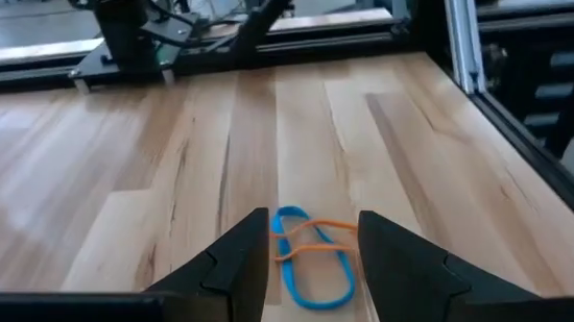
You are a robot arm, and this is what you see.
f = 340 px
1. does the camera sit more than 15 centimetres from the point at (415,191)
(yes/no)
Yes.
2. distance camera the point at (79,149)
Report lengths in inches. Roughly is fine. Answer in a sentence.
The camera sees the point at (79,149) at a depth of 12 inches.
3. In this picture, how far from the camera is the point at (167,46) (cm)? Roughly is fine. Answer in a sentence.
The point at (167,46) appears at a camera distance of 43 centimetres.
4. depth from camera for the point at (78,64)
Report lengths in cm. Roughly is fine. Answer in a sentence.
Relative to the camera, the point at (78,64) sits at a depth of 42 centimetres.
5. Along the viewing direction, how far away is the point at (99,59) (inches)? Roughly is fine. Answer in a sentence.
The camera sees the point at (99,59) at a depth of 16 inches.
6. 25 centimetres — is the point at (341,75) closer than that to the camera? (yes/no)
No.
